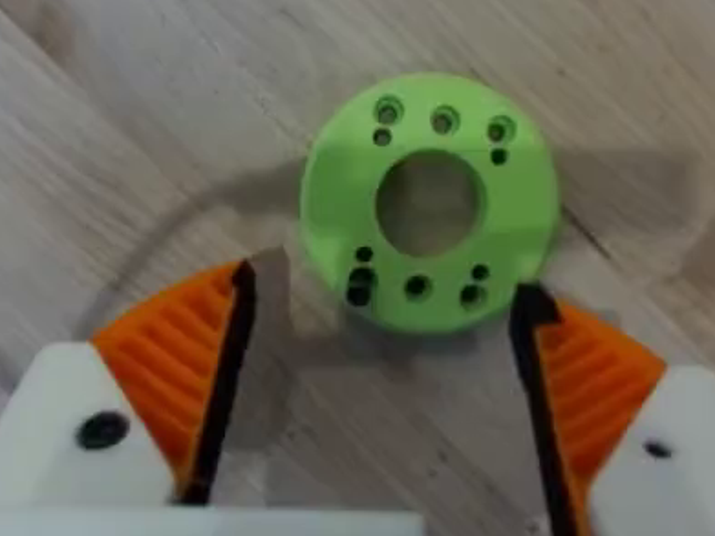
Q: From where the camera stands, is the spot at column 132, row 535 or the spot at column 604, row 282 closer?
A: the spot at column 132, row 535
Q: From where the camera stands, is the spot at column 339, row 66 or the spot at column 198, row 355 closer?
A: the spot at column 198, row 355
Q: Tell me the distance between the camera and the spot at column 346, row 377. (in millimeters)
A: 248 millimetres
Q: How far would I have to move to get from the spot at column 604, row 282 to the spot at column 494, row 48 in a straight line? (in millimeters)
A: 95 millimetres
